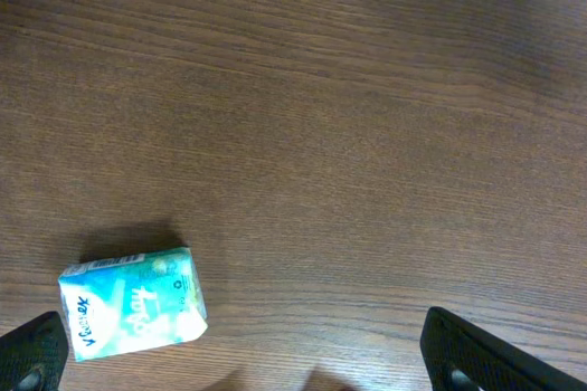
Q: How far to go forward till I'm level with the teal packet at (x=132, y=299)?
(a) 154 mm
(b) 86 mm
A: (b) 86 mm
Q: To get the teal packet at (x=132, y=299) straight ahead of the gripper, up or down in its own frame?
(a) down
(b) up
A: (a) down
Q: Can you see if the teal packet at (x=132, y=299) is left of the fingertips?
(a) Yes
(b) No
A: (a) Yes
